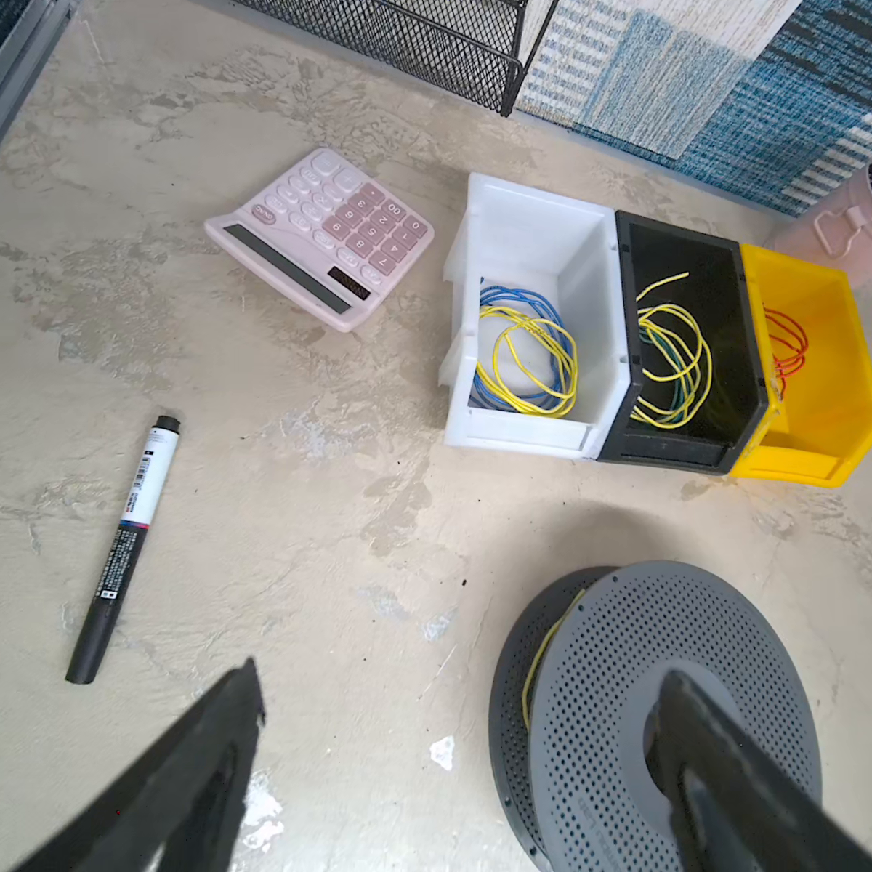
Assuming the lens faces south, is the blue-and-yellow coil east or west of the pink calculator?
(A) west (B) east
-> (A)
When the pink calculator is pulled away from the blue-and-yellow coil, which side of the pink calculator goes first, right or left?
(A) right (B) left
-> (B)
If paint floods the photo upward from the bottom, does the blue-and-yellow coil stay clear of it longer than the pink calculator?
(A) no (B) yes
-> (A)
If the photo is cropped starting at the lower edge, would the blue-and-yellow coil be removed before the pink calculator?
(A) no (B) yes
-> (B)
